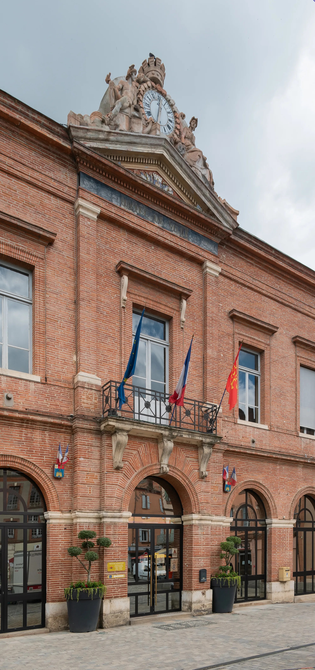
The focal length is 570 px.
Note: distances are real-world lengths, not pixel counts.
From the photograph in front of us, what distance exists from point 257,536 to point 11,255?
10477mm

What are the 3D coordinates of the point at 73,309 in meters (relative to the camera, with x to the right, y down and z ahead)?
(-1.87, -0.56, 12.69)

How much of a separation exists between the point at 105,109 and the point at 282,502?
12183 millimetres

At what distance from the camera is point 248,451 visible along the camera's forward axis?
52.3 feet

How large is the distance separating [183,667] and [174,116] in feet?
43.9

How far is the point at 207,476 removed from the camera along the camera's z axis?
14.1 meters

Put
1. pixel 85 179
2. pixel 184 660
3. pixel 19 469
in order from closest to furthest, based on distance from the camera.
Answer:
pixel 184 660, pixel 19 469, pixel 85 179

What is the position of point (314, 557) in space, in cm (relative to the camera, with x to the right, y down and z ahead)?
(499, 704, 1812)

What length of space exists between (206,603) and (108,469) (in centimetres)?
441

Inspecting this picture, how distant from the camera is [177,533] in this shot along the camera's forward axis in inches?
552

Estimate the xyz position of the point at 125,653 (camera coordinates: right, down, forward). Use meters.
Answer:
(-0.53, 5.19, 9.32)

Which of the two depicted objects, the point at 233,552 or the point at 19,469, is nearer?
the point at 19,469

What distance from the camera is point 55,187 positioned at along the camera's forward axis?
12836 mm

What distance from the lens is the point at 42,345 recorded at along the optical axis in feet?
39.4

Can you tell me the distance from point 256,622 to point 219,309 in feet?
26.2

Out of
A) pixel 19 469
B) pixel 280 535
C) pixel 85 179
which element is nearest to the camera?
pixel 19 469

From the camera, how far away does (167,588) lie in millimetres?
13484

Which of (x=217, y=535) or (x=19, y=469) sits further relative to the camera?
(x=217, y=535)

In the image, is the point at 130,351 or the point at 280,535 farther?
the point at 280,535

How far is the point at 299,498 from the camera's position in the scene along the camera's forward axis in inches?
703

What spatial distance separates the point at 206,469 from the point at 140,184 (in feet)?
23.8

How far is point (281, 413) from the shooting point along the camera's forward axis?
17766mm

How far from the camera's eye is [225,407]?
51.8 ft
